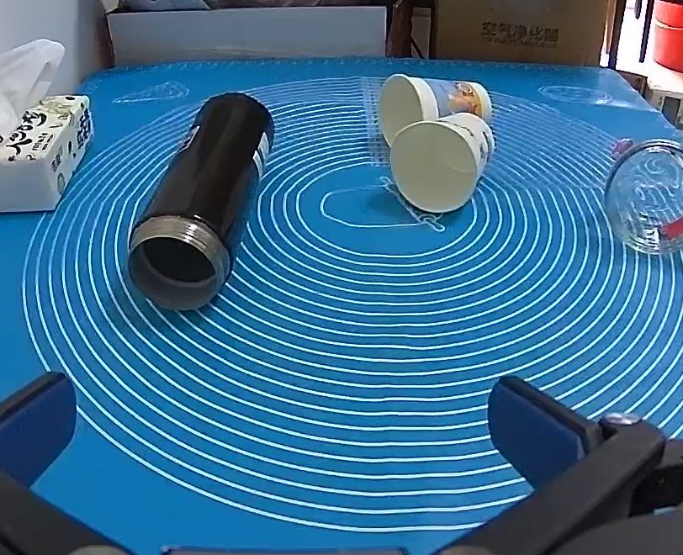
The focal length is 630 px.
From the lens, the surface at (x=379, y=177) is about 515 millimeters away.
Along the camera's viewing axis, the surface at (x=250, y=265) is 417 millimeters out.
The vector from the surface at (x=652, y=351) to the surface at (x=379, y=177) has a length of 264 millimeters.
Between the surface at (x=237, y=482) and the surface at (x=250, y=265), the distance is 170 millimeters.
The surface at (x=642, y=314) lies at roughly 379 millimeters from the camera.
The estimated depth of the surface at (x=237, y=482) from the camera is 284 millimeters.
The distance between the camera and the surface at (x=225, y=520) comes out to 267 millimeters.
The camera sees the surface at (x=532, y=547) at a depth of 66 millimeters.
